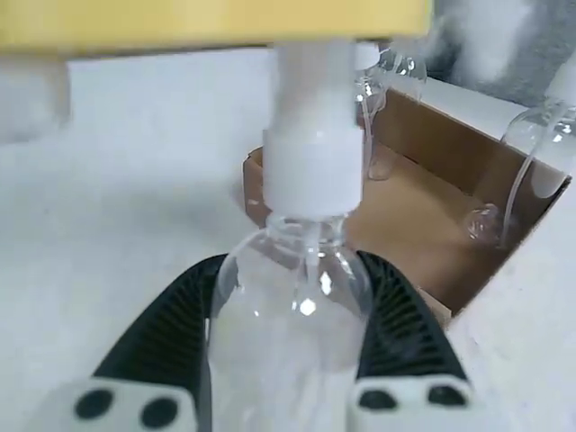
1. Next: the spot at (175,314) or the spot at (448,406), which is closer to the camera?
spot at (448,406)
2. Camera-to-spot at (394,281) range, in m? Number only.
0.114
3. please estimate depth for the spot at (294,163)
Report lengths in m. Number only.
0.095
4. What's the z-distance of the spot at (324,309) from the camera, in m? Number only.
0.112
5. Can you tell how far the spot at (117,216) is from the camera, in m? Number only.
0.310
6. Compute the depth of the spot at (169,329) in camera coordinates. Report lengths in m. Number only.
0.097
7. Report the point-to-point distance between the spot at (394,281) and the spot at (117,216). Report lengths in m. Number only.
0.256
